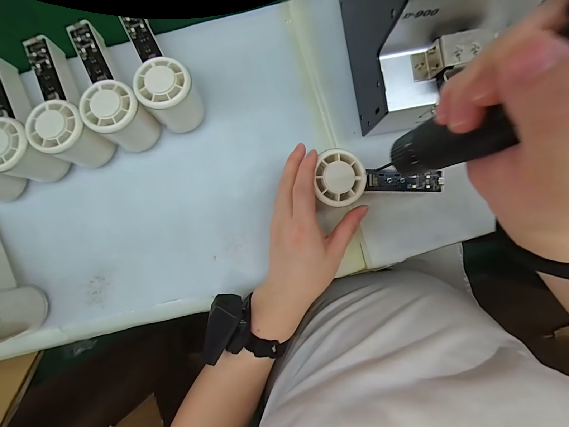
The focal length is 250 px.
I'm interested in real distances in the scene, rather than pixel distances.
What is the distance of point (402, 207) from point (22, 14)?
1190 mm

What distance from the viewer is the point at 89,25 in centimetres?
29.0

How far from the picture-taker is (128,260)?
311mm

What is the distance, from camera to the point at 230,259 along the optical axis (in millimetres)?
311

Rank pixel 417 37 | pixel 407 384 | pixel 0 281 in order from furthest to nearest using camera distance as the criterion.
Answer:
1. pixel 0 281
2. pixel 417 37
3. pixel 407 384

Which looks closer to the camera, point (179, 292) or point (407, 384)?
point (407, 384)

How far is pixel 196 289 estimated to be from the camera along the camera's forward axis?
0.31 m

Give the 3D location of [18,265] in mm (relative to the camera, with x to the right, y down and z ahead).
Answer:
(-322, 63, 308)

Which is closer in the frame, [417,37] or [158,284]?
[417,37]

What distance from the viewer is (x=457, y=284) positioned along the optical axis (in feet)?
1.57

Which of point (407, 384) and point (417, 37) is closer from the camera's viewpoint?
point (407, 384)

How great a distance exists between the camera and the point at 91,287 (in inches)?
12.18

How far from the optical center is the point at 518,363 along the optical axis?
20.2cm

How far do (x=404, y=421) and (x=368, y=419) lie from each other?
24mm

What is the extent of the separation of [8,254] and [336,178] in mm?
396

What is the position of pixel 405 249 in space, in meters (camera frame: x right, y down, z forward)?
(0.145, 0.043, 0.305)

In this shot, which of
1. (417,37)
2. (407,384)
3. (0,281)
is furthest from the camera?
(0,281)

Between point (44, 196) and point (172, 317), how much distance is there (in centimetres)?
21.5

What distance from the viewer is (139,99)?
25.2 cm

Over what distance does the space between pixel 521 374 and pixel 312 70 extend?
1.137 ft

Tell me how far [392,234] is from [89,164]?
37.2 centimetres

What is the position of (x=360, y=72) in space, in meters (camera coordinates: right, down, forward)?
(0.089, -0.166, 0.299)

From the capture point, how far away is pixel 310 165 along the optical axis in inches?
9.20
